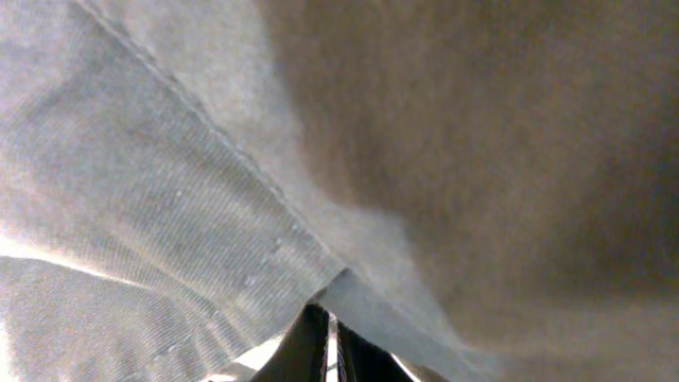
### What's the z-distance of the spot at pixel (275, 284) from the camera (centimeters)? Number only.
8

### depth from camera for the spot at pixel (507, 23)
I need it in centimeters. Number only.
6

### Range to the spot at pixel (307, 324) (centimeters)? Number only.
7

### Find the distance between the spot at pixel (473, 272) and the camera. I need it in centimeters. Number only.
8

